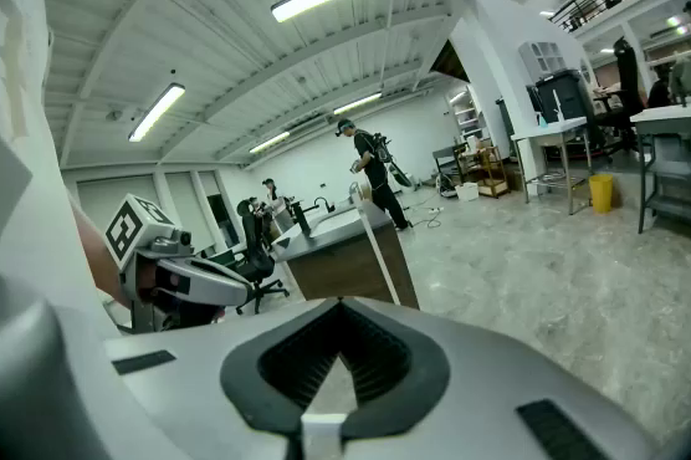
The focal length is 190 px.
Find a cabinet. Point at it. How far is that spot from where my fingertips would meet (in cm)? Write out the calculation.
Where the fingertips would meet: pixel (333, 293), depth ≈ 10.7 cm
Cabinet: pixel (344, 257), depth ≈ 73.3 cm
Ahead = object depth - fingertip depth = 73.3 - 10.7 = 62.6 cm
Right of the fingertips ≈ 0.7 cm
Down from the fingertips ≈ 16.0 cm
Straight-line distance = √(ahead² + right² + down²) = √(62.6² + 0.7² + 16.0²) = 64.6 cm
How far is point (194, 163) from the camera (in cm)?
354.4
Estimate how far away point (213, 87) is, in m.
2.065
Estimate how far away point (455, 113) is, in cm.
417.1
